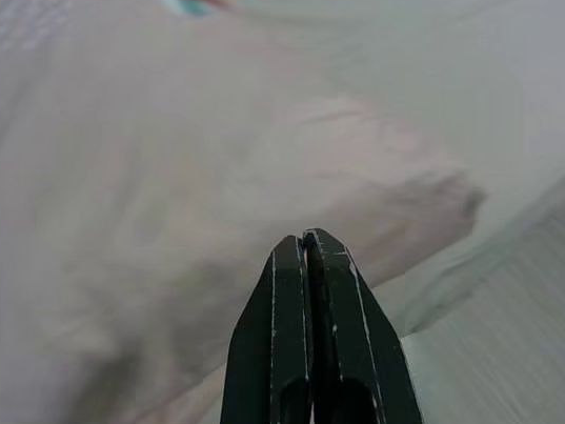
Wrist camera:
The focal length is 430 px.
The segment joining the surface at [83, 148] and the surface at [259, 153] has a length of 3 in.
The z-distance from the camera to the surface at [102, 357] is 6 in.
The distance from the camera to the surface at [348, 60] comes out to 14 in.
The camera sees the surface at [259, 153] at a depth of 7 in.
From the lens, the surface at [330, 187] is about 7 in away.
The depth of the surface at [220, 253] is 6 in.
